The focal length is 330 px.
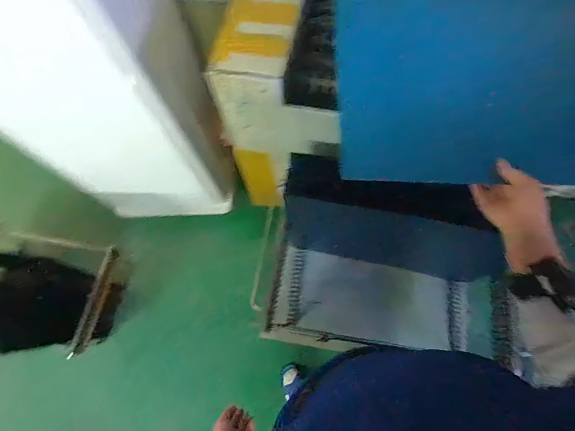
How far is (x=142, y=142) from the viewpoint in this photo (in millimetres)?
1839

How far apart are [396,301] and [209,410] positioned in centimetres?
133.8

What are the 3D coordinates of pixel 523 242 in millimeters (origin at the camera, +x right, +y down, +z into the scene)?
(352, 40, 472)

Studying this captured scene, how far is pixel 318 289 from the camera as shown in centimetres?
106.9

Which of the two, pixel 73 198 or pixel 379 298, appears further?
pixel 73 198

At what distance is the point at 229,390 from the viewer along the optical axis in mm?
1889

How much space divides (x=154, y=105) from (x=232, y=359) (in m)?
1.48

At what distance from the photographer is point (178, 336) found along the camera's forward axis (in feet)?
6.37

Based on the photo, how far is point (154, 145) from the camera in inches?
73.30

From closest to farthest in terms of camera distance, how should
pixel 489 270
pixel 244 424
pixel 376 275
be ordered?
pixel 244 424 < pixel 489 270 < pixel 376 275

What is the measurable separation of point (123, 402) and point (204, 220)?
1044 mm

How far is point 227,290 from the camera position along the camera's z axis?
2010mm

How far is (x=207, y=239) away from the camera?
2.04 m

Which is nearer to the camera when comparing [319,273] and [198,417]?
[319,273]

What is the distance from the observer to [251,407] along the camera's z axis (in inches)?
73.33

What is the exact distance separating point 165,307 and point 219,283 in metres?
0.33

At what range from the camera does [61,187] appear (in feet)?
6.15

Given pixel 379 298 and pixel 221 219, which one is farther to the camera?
pixel 221 219

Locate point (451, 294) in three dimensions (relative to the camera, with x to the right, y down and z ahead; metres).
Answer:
(0.522, 0.251, 1.015)

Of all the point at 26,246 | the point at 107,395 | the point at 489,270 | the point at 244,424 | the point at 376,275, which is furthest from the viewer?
the point at 107,395

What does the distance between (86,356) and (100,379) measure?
0.473 feet

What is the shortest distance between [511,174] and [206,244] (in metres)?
1.75

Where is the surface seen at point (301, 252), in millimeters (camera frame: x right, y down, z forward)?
(48, 121, 1065)
